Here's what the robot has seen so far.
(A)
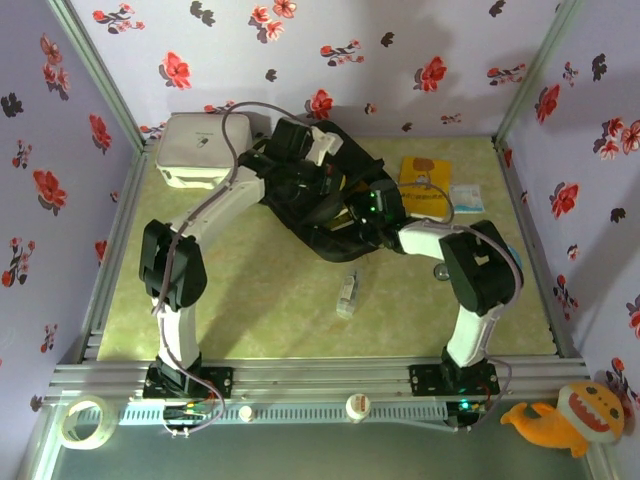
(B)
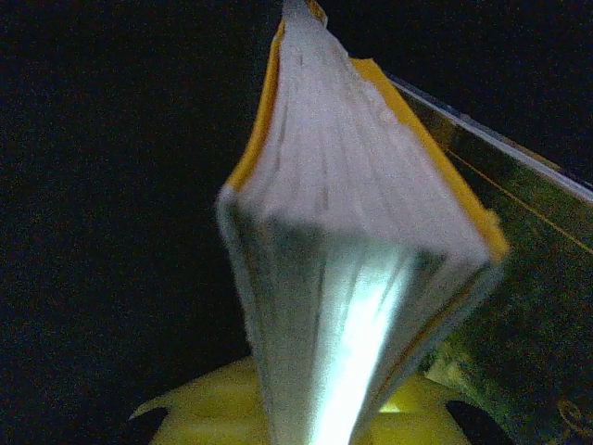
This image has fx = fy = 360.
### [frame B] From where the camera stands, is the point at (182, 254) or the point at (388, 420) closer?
the point at (388, 420)

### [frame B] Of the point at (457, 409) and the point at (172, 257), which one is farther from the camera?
the point at (172, 257)

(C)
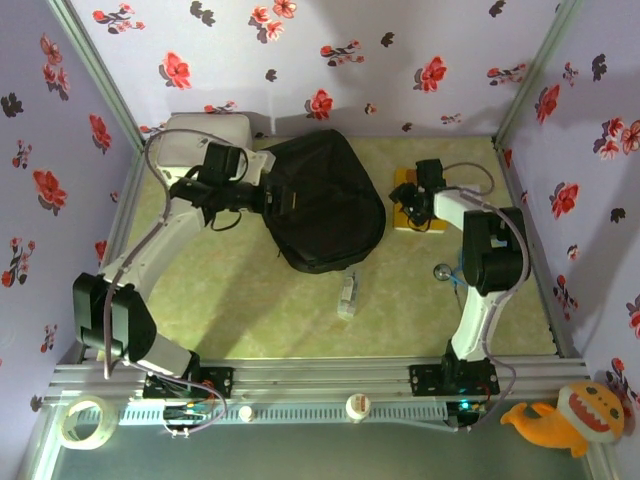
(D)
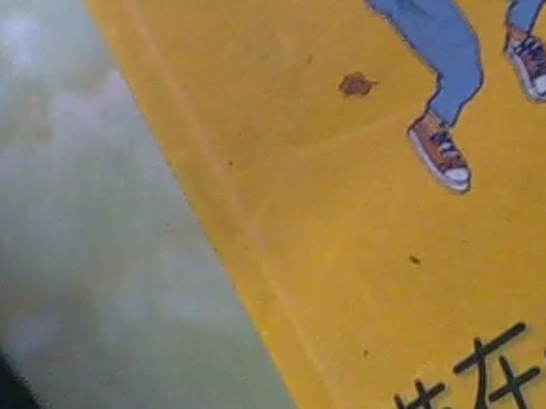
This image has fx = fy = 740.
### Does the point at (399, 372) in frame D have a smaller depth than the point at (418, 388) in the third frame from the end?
no

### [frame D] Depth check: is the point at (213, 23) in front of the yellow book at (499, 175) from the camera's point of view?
no

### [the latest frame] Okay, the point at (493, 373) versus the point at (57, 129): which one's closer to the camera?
the point at (493, 373)

